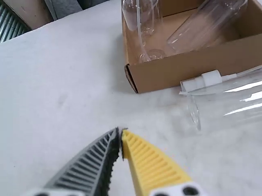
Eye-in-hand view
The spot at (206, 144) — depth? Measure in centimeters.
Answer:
21.2cm
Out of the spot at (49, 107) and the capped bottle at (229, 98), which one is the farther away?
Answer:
the spot at (49, 107)
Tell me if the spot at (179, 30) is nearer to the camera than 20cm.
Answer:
no
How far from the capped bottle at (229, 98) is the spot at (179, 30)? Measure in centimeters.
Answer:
15.5cm
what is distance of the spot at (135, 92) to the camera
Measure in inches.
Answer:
11.1in
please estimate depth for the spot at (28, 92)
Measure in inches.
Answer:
13.3in
